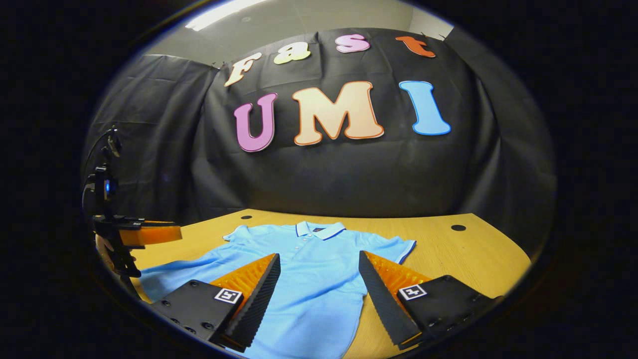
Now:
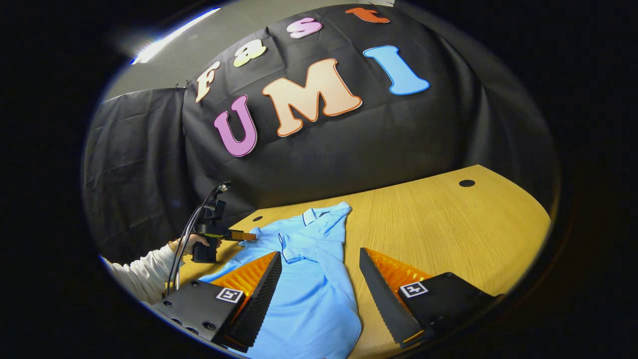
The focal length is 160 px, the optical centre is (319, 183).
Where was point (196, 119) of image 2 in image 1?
[218, 103]
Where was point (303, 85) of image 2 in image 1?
[333, 100]
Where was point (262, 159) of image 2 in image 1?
[270, 160]
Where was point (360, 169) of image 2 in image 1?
[362, 194]
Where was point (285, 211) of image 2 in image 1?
[277, 217]
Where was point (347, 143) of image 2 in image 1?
[357, 167]
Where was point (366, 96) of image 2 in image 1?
[388, 128]
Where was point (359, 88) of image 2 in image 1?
[384, 117]
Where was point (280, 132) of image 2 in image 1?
[297, 140]
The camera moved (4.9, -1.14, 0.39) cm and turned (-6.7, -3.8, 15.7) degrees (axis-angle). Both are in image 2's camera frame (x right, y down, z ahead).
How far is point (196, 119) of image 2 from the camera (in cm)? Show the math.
In image 1: (218, 103)
Lens distortion: too large to triangulate
Estimated depth ≈ 73.6 cm
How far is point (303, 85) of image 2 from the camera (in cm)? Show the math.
In image 1: (333, 100)
Lens distortion: too large to triangulate
Estimated depth ≈ 53.5 cm
